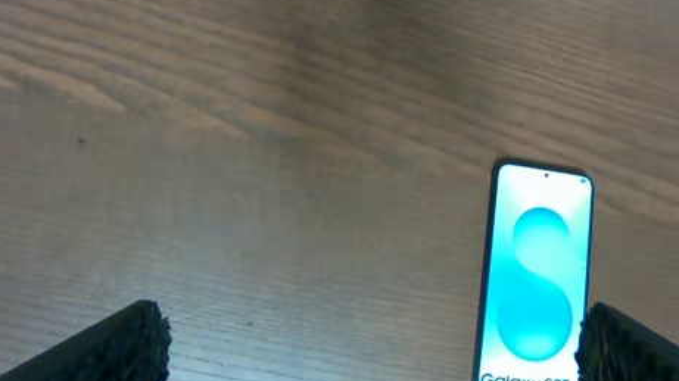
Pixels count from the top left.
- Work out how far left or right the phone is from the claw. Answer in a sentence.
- Centering the tool tip on the phone calls for a sideways translation of 0.108 m to the right.
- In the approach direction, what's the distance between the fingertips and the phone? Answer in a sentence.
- The remaining forward travel before the fingers are even with the phone is 0.187 m.
